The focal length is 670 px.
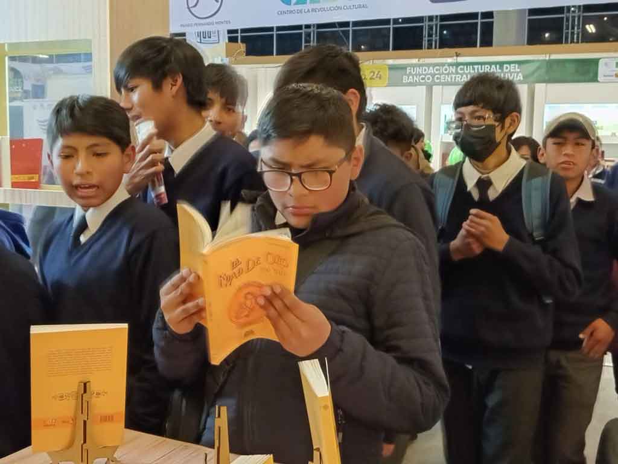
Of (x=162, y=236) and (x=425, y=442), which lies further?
(x=425, y=442)

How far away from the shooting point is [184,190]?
6.30 ft

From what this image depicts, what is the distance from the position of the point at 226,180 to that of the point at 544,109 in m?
4.70

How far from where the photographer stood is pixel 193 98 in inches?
79.7

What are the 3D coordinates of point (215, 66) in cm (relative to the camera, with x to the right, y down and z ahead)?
(-38, -68, 274)

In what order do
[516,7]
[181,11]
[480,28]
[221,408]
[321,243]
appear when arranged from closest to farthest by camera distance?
[221,408]
[321,243]
[516,7]
[181,11]
[480,28]

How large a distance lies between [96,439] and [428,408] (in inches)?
22.8

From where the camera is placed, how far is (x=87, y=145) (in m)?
1.64

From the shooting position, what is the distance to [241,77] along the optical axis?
2.91 metres

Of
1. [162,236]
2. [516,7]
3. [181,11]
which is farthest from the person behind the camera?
[181,11]

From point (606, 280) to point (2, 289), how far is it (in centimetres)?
232

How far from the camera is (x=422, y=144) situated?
3965 millimetres

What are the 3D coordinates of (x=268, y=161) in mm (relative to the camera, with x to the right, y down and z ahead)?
(-80, -139, 1314)

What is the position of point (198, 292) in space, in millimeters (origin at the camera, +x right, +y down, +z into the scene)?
(-170, 93, 1029)

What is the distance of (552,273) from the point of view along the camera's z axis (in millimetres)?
2293

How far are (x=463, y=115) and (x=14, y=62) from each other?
1637 mm

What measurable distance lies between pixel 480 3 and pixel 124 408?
218 centimetres

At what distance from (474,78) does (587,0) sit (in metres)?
0.54

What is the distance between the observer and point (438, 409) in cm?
125

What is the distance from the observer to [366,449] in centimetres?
129

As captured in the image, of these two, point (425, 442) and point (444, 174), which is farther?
point (425, 442)

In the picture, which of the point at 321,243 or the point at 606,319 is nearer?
the point at 321,243

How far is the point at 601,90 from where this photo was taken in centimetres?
552
